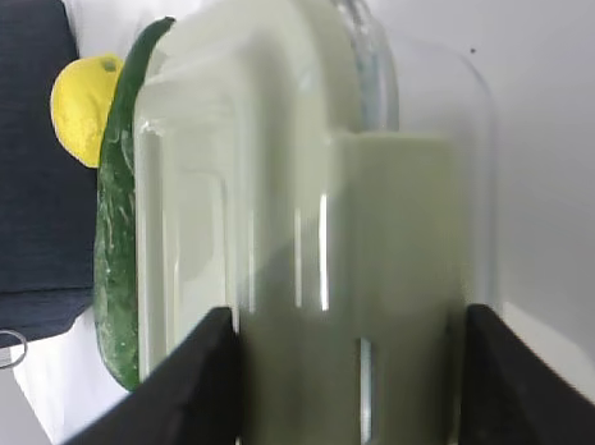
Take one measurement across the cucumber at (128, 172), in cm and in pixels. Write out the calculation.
True span: about 15.4 cm
Endpoints: (109, 372), (142, 32)
Span in pixels = sqrt((142 - 109)^2 + (372 - 32)^2) = 342 px
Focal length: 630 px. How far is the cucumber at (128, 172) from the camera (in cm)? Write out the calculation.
Distance = focal length * true span / span in pixels = 630 * 15.4 / 342 = 28.4 cm
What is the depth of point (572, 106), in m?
0.128
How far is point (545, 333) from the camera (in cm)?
13.7
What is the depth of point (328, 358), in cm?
9.8
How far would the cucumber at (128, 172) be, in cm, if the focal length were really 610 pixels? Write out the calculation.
Distance = focal length * true span / span in pixels = 610 * 15.4 / 342 = 27.5 cm
